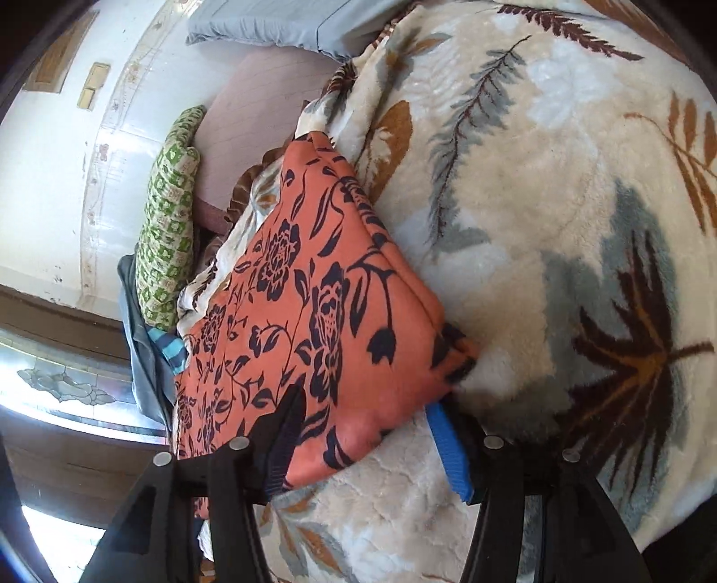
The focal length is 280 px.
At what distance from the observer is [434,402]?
0.10 meters

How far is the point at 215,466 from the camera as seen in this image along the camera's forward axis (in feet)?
0.20

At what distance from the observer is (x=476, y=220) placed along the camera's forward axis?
108 millimetres

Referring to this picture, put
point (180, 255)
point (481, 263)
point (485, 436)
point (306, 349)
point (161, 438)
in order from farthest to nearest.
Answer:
1. point (161, 438)
2. point (180, 255)
3. point (306, 349)
4. point (481, 263)
5. point (485, 436)

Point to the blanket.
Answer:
(560, 202)

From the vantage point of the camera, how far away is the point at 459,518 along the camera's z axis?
0.309 feet

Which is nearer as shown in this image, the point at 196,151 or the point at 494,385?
the point at 494,385

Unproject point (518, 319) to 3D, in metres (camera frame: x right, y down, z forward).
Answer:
(0.054, 0.001, 0.085)

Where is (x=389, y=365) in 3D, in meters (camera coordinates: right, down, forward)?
(0.009, 0.018, 0.098)

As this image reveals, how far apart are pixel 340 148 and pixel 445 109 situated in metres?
0.12

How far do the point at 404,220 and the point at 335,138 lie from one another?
0.19 meters

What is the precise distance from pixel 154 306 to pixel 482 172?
31.07 inches

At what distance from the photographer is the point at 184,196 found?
1.611 ft

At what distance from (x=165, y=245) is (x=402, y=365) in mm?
682

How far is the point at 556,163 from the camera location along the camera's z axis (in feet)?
0.32

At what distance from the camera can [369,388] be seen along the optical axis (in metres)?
0.10

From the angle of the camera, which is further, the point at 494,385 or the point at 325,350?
the point at 325,350

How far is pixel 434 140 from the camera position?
167 mm
